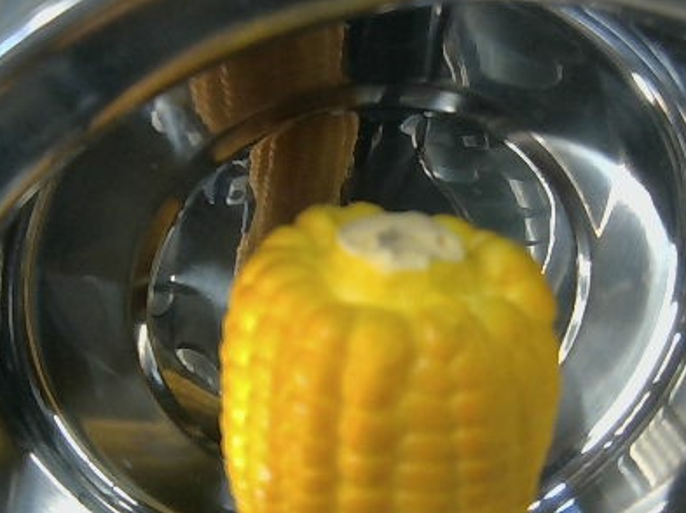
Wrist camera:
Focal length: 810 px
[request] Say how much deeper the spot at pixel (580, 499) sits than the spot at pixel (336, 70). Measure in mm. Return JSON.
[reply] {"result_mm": 63}
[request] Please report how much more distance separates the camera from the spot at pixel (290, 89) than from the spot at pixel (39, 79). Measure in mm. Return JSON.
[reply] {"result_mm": 82}
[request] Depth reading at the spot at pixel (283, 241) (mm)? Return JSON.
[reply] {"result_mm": 119}
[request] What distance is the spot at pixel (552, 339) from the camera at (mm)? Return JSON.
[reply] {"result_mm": 112}
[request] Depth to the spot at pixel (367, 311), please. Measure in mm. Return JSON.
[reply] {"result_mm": 106}
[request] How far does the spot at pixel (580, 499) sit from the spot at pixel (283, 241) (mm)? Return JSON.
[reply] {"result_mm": 169}
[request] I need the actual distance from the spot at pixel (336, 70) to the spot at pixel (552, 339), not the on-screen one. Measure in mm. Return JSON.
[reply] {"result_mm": 94}
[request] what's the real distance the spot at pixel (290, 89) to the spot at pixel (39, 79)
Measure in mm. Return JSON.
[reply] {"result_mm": 87}
